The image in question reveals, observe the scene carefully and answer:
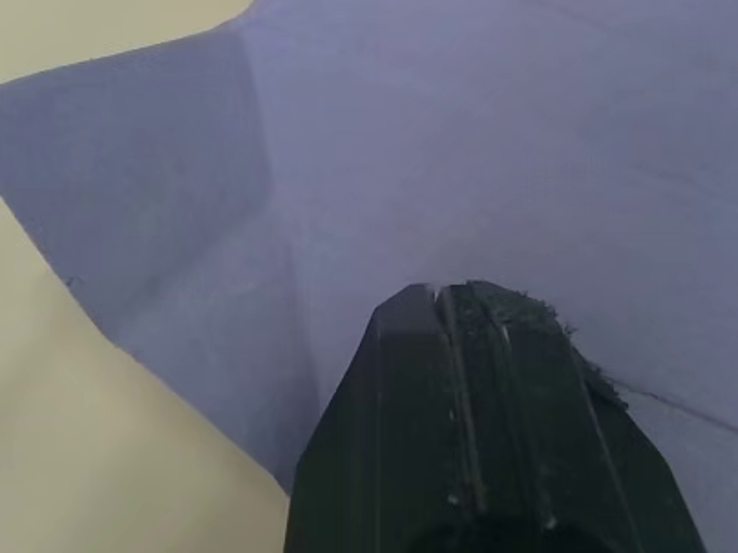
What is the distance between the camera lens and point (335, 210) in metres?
0.110

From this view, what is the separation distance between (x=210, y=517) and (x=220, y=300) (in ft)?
0.094

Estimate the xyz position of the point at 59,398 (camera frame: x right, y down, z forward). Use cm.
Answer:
(-4.4, 1.7, 10.4)

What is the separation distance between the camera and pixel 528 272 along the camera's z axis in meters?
0.101

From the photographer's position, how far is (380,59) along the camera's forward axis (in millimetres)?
125

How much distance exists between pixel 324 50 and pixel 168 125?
3.3 centimetres

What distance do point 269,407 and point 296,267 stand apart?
0.022 meters

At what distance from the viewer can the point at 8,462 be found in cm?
10.3

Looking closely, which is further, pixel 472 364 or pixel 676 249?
pixel 676 249

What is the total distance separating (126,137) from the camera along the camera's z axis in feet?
0.357

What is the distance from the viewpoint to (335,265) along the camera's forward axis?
10.5 cm

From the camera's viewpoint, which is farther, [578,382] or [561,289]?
[561,289]

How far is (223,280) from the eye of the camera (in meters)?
0.103

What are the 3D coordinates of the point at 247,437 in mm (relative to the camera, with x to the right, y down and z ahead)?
(-15, 20, 93)

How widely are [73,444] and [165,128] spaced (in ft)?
0.158

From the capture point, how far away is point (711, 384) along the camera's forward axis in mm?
87

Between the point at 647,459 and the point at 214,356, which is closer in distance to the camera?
the point at 647,459

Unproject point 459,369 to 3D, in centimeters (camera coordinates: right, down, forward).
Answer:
(0.8, 0.9, 6.7)

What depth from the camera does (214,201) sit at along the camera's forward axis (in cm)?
10.9

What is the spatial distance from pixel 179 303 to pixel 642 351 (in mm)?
62
